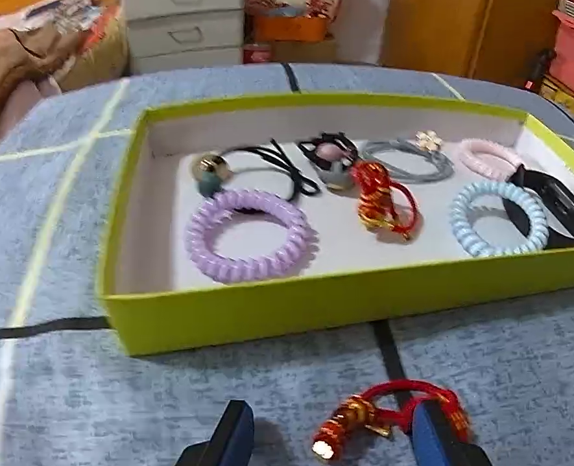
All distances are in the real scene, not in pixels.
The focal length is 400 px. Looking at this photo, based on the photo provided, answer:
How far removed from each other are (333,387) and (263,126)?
16.9 centimetres

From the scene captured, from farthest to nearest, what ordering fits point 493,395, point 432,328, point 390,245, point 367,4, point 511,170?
point 367,4
point 511,170
point 390,245
point 432,328
point 493,395

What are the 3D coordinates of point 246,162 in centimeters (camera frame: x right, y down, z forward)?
(-2.4, -4.2, 23.1)

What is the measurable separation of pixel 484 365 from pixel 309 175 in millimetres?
136

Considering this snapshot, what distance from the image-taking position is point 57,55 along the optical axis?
0.84 meters

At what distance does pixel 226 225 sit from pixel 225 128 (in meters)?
0.08

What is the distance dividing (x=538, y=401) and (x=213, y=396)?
0.406ft

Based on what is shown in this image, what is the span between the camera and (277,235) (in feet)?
0.60

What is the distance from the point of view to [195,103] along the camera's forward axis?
0.752 feet

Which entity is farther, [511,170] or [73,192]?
[511,170]

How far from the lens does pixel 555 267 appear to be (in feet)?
0.48

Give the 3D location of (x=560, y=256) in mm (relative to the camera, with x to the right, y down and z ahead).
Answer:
(117, 6, 143)

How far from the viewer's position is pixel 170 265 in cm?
16.9

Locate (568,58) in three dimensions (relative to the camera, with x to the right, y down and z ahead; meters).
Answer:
(0.729, -0.522, 0.815)

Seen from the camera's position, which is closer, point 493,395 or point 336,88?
point 493,395

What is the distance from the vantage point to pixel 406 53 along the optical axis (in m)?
1.39

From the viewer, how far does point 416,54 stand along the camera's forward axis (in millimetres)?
1302

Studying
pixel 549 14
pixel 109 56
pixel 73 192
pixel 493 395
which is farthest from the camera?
pixel 109 56

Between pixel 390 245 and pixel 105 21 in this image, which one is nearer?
pixel 390 245

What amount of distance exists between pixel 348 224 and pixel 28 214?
0.18 meters

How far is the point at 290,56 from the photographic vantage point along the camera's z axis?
1484mm

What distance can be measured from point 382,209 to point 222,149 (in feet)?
0.37

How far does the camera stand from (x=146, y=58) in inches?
46.75
